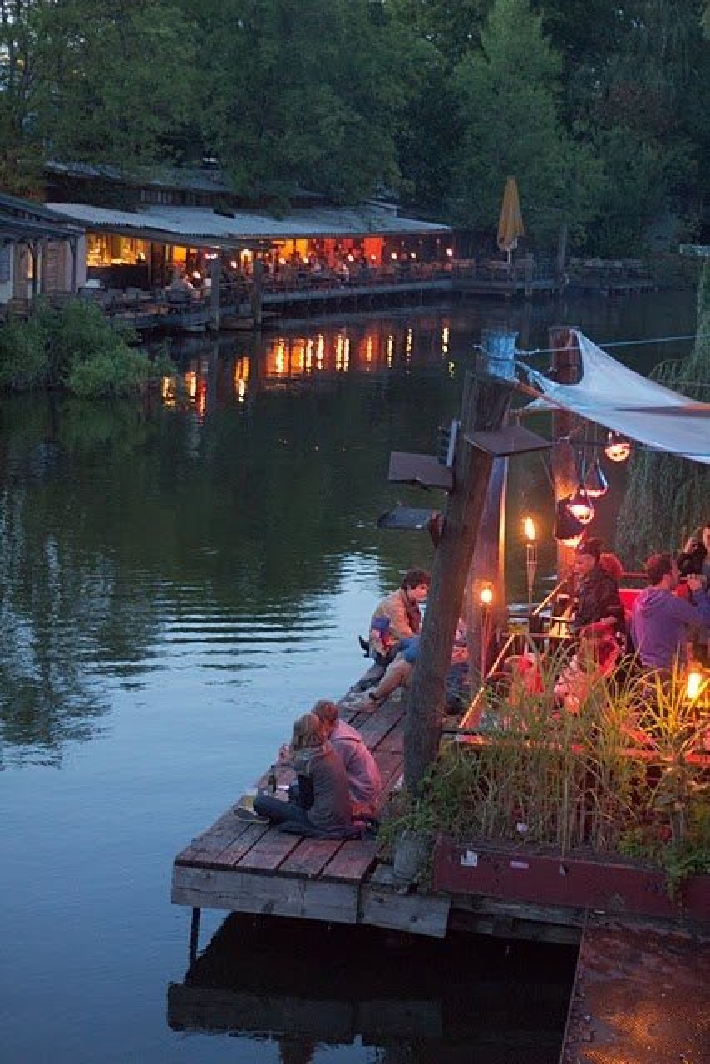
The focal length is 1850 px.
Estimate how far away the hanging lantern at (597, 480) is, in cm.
1732.8
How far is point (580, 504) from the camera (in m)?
16.578
